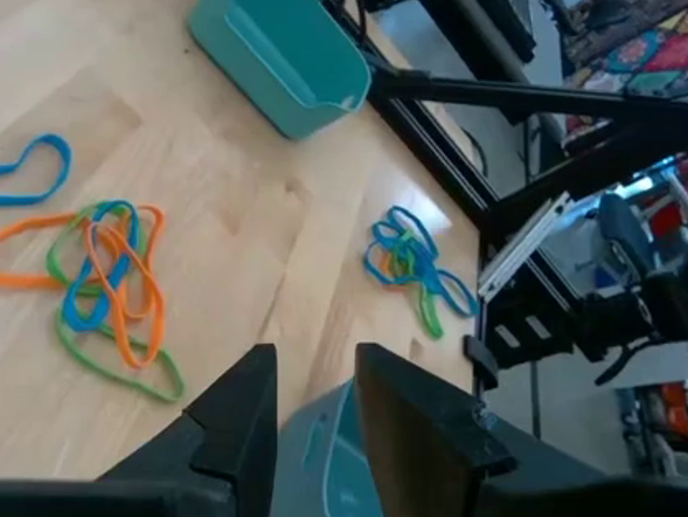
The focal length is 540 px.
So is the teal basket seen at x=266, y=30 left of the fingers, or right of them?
left
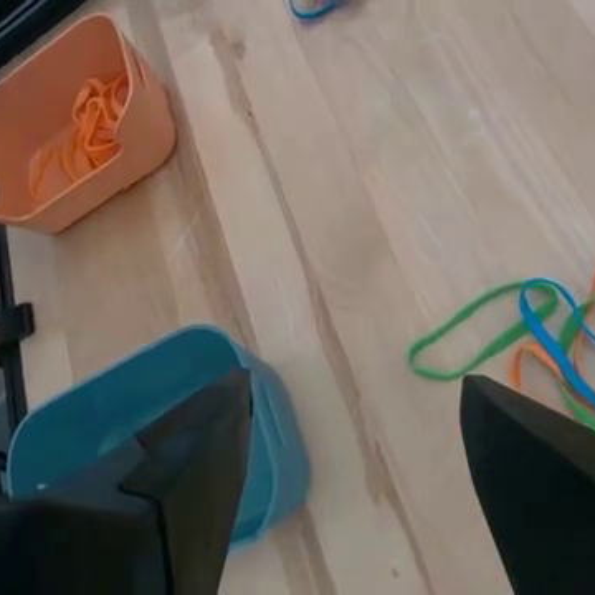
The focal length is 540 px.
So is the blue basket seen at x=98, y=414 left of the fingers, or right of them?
left
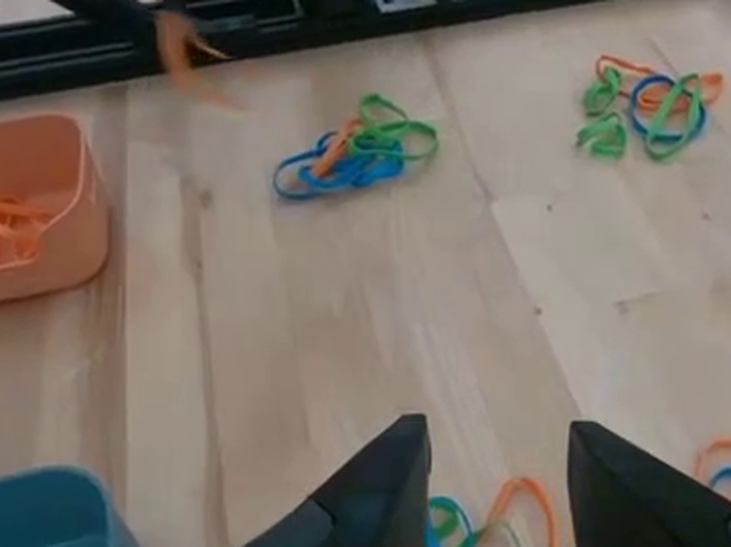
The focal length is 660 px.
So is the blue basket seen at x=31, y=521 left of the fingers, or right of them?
left
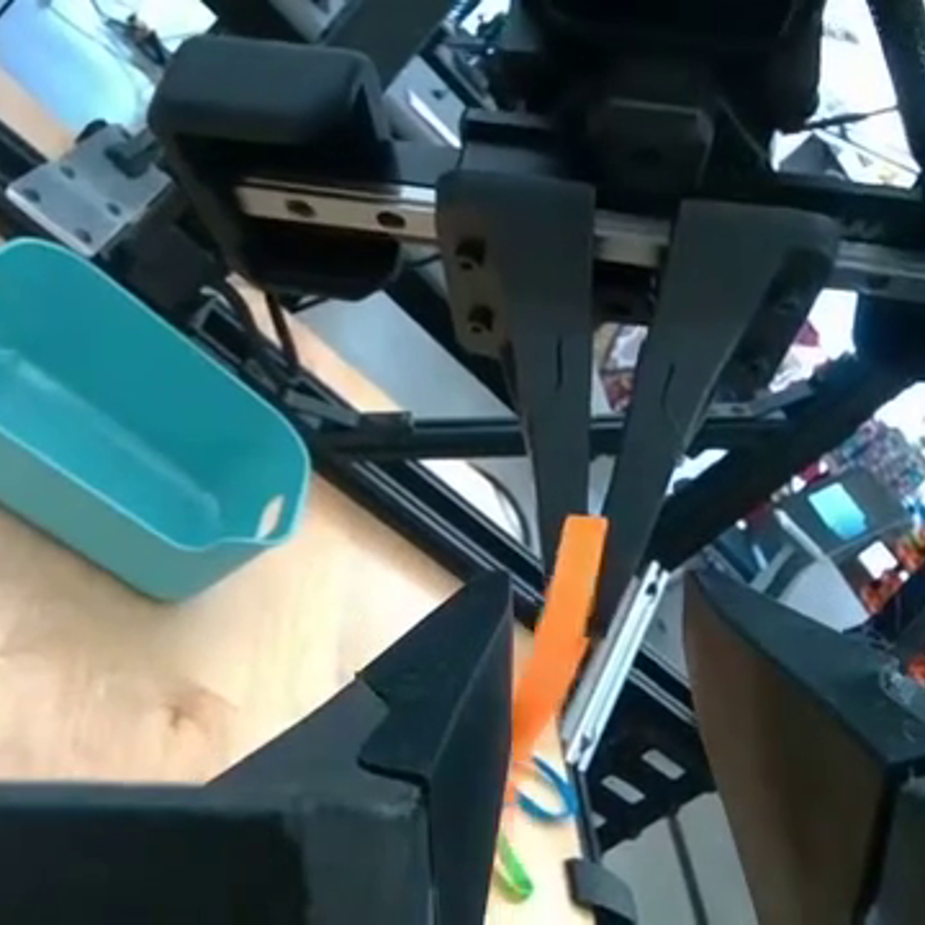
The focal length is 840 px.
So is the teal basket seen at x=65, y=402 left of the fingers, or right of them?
left
